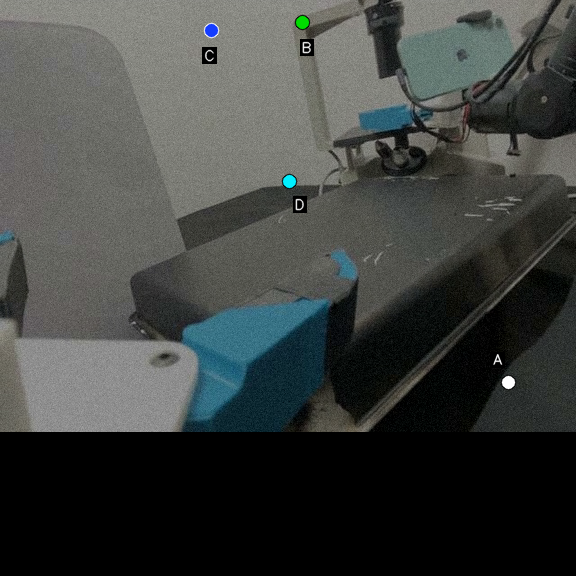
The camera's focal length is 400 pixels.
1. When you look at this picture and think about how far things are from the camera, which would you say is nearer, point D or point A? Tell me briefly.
The closer one is point A.
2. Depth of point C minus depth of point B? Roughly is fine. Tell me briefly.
About 557 mm further away.
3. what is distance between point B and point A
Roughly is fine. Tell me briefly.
It comes to 556 mm.
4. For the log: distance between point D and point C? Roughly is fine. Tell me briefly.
They're about 491 mm apart.
